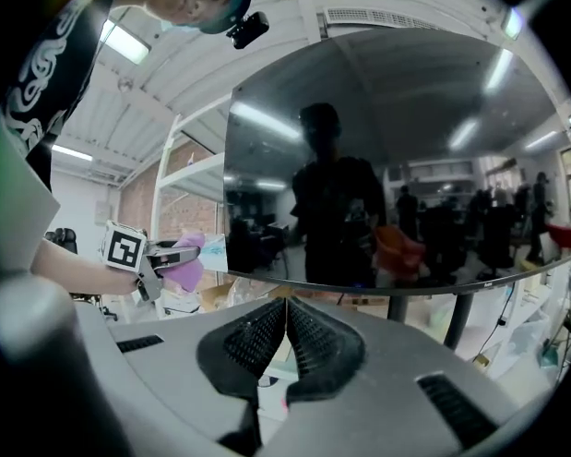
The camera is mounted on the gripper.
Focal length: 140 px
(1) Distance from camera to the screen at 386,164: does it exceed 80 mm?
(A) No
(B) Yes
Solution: B
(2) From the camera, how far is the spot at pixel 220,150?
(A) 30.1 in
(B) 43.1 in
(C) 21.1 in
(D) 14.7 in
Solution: B
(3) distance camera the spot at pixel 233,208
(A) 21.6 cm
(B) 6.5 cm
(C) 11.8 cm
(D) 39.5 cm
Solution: D
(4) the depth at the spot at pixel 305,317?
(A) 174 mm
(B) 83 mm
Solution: B
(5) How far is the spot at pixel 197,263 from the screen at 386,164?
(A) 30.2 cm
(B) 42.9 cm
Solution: B
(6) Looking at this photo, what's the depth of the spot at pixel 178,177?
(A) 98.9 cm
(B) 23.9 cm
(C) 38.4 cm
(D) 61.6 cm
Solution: D
